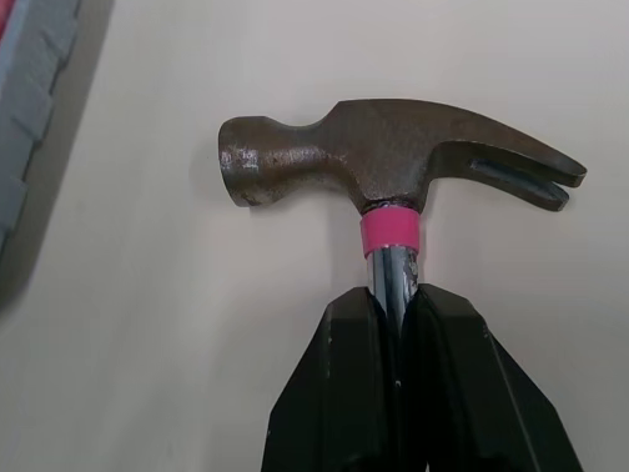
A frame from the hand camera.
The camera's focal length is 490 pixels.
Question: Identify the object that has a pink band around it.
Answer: It is a claw hammer with a metal head.

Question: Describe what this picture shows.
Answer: Dark gripper fingers are at the metal shaft of a claw hammer with a pink band, above a pale surface with part of a grey ridged object at the upper left.

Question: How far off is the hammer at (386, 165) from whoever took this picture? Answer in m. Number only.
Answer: 0.101

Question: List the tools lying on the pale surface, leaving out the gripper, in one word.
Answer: Hammer

